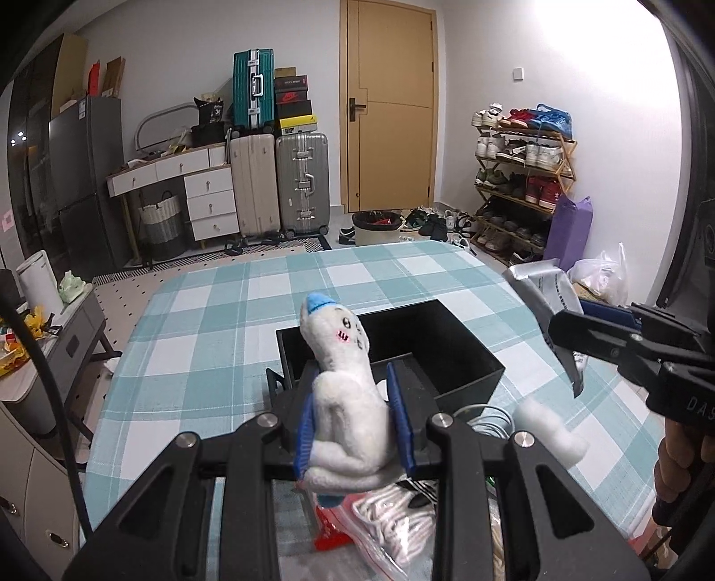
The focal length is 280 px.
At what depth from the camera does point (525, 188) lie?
50.07 inches

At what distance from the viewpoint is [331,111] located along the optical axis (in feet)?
6.14

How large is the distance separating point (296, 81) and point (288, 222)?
1.05 meters

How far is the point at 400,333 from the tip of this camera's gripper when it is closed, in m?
0.17

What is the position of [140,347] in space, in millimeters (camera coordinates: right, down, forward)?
(-320, 75, 311)

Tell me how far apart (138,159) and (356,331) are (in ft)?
7.05

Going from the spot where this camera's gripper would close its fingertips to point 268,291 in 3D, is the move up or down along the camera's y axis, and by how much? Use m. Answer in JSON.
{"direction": "up", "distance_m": 0.045}

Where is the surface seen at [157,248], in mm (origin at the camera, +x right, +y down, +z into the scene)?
(-1429, -351, 1584)

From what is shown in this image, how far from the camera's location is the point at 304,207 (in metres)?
1.78

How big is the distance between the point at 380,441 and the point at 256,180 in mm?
1848

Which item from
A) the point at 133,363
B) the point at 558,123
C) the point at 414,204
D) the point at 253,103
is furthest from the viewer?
the point at 414,204

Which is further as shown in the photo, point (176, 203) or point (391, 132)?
point (391, 132)

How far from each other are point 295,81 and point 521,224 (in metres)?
1.77

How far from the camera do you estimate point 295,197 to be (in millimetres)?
1726

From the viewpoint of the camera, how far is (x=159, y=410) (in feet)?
0.76

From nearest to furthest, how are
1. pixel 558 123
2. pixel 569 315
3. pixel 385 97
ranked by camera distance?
pixel 569 315
pixel 558 123
pixel 385 97

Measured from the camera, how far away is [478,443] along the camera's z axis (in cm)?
6.5

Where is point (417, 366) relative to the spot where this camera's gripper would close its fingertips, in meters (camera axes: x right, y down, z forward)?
(0.072, 0.046, 0.178)

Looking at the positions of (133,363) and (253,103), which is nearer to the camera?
(133,363)

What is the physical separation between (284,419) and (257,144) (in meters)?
1.83

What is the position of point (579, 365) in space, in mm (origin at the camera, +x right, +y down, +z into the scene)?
(118, 36, 106)

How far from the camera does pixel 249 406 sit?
254 mm

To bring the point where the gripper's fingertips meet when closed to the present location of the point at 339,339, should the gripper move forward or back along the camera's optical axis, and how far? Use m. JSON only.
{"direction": "back", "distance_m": 0.018}

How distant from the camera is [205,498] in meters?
0.05

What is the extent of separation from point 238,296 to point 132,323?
1.14m

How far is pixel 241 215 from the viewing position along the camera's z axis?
1.70 meters
